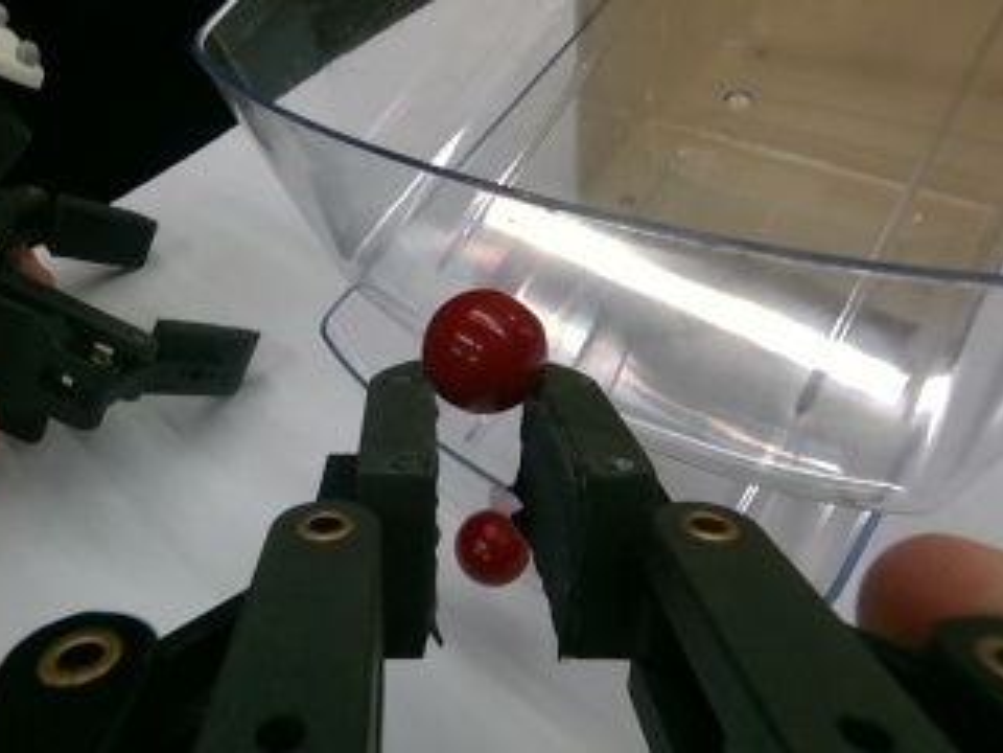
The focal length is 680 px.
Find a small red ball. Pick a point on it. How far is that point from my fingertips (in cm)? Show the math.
Where the fingertips would meet: at (475, 415), depth ≈ 11.2 cm
Small red ball: at (490, 541), depth ≈ 14.6 cm
Forward = object depth - fingertip depth = 14.6 - 11.2 = 3.4 cm
Right of the fingertips ≈ 0.6 cm
Down from the fingertips ≈ 2.9 cm
Total distance = √(forward² + right² + down²) = √(3.4² + 0.6² + 2.9²) = 4.5 cm
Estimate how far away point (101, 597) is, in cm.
20.0
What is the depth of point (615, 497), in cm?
7.5
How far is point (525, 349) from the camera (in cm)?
10.0
